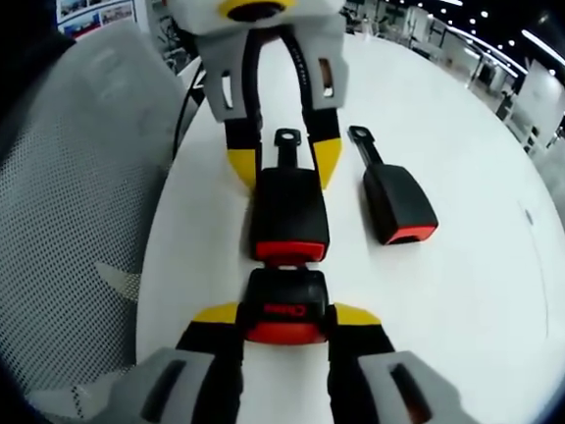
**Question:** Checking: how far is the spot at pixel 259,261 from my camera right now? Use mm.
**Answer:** The depth is 145mm.

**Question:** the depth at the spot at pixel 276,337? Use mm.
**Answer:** About 101mm from the camera.

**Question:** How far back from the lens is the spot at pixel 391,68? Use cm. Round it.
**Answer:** The spot at pixel 391,68 sits about 46cm away.

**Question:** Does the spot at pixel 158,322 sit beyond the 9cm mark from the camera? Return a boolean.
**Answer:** True

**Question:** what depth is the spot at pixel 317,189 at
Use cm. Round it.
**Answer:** About 15cm.

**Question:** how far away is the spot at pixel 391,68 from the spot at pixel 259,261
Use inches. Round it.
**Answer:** Best guess: 27in.

